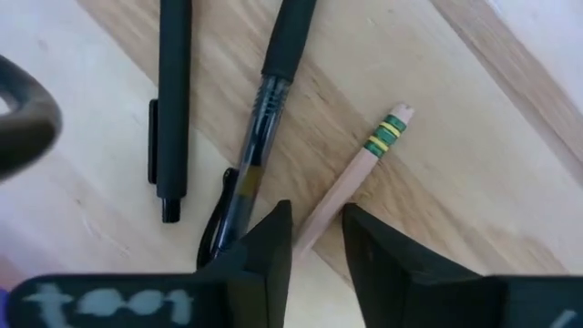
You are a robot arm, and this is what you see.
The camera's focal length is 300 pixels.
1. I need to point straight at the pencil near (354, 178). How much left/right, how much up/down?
1 cm right, 2 cm up
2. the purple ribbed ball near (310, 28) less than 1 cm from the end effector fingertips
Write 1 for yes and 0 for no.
not in the image
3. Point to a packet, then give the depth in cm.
can't see any packet
